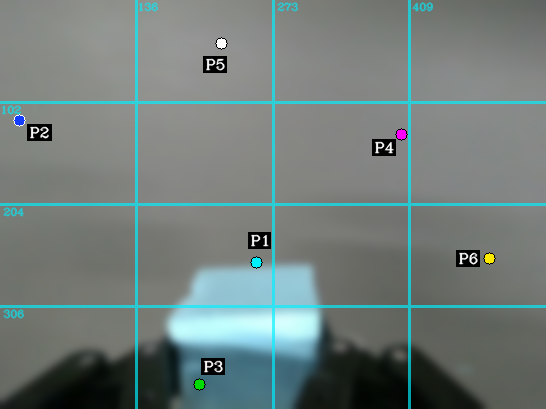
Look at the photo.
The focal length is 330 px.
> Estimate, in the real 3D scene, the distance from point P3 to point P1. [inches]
10.9
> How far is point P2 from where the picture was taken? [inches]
14.6
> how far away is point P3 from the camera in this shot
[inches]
4.9
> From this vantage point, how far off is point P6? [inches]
15.1
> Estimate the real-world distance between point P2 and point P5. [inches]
9.7
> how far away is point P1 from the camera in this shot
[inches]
15.7
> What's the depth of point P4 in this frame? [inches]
13.9
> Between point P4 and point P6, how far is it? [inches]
7.2
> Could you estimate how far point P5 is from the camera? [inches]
13.4
